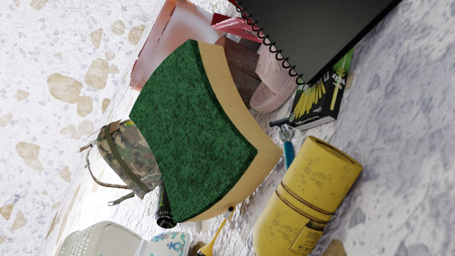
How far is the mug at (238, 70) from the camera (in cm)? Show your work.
Edges: (218, 39), (250, 107)
True span parallel to the image plane ≈ 14.0 cm
Span in pixels = √((250 − 218)² + (107 − 39)²) = 75 px
Focal length ≈ 510 px
Depth = focal length × true span / span in pixels = 510 × 14.0 / 75 = 95.2 cm
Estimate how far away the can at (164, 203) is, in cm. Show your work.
Edges: (160, 182), (174, 227)
True span parallel to the image plane ≈ 9.8 cm
Span in pixels = √((174 − 160)² + (227 − 182)²) = 47 px
Depth = focal length × true span / span in pixels = 510 × 9.8 / 47 = 106.3 cm
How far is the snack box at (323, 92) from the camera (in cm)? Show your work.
Edges: (353, 49), (291, 126)
True span parallel to the image plane ≈ 13.9 cm
Span in pixels = √((353 − 291)² + (126 − 49)²) = 99 px
Depth = focal length × true span / span in pixels = 510 × 13.9 / 99 = 71.6 cm
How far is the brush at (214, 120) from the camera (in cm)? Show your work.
Edges: (161, 62), (241, 201)
True span parallel to the image plane ≈ 25.8 cm
Span in pixels = √((241 − 161)² + (201 − 62)²) = 160 px
Depth = focal length × true span / span in pixels = 510 × 25.8 / 160 = 82.2 cm
